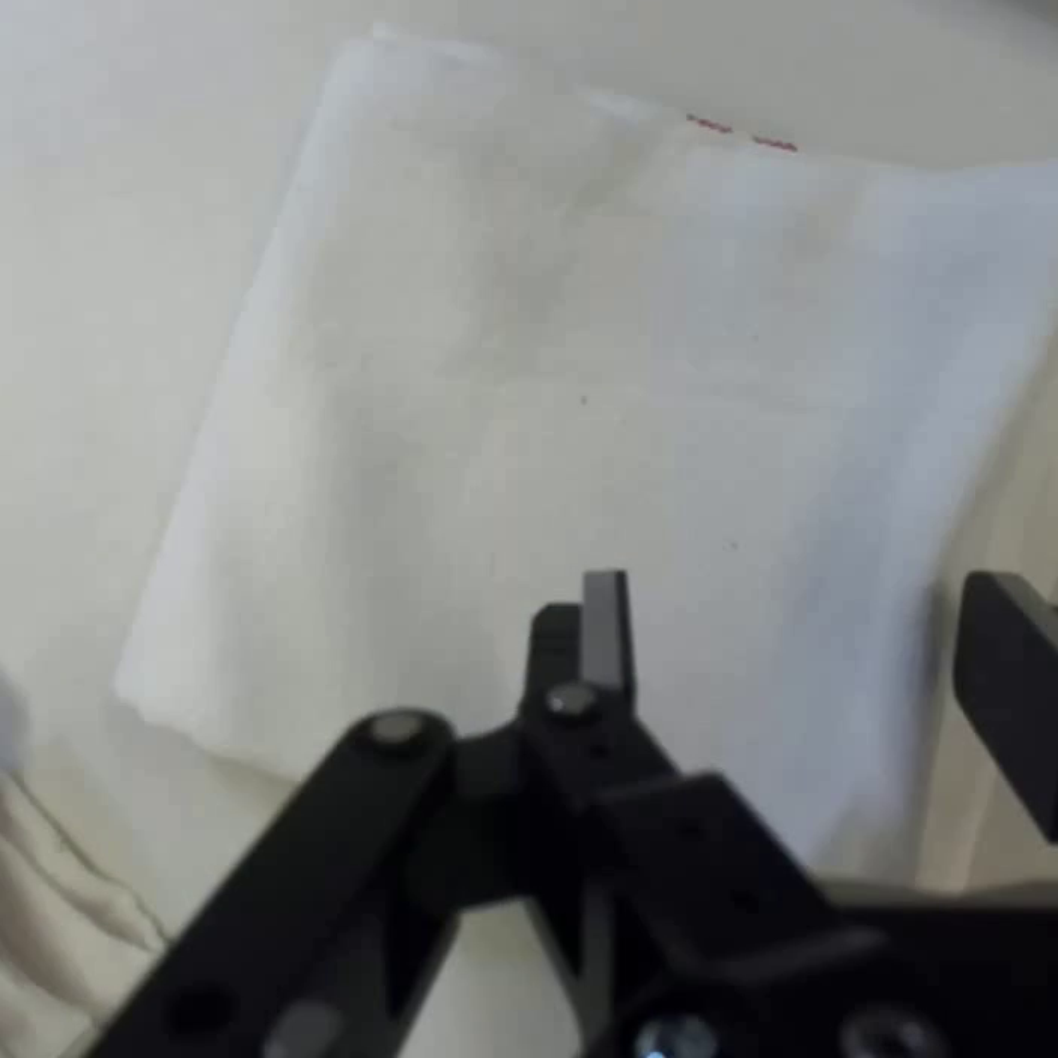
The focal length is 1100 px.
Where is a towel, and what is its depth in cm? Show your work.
Position in the image: (592, 411)
Edges: (216, 382), (962, 520)
Size in the image = √((962 − 216)² + (520 − 382)²) = 759 px
Physical size ≈ 14.7 cm
Distance from the camera = focal length × physical size / size in the image = 1100 × 14.7 / 759 = 21.3 cm
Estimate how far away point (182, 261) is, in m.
0.25
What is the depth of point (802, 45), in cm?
23.1
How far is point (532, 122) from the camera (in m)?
0.22
